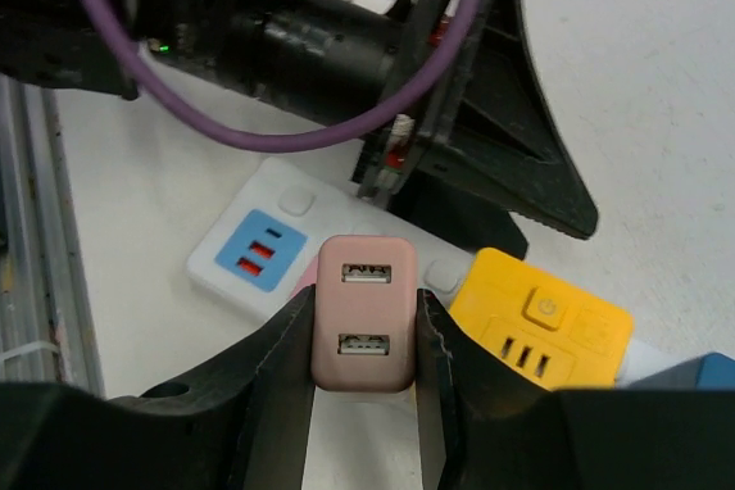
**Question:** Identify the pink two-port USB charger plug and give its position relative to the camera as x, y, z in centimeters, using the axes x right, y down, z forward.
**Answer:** (-0.6, 2.7, 12.4)

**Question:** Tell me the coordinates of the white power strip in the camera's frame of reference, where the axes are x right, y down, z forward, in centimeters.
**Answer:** (-6.8, 0.3, 25.6)

